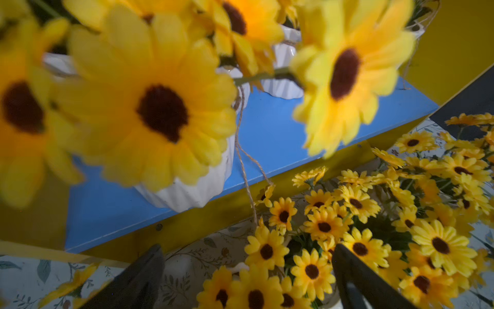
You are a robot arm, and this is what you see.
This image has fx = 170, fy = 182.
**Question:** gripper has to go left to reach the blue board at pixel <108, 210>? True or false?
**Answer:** True.

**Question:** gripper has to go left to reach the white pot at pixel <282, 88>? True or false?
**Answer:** False.

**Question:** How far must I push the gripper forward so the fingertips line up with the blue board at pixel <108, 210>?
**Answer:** Approx. 4.5 centimeters.

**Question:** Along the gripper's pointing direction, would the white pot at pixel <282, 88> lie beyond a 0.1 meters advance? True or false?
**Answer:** True.

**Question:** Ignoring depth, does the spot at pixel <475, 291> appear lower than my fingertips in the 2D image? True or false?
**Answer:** True.

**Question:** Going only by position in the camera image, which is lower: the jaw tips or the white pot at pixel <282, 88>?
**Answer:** The jaw tips.

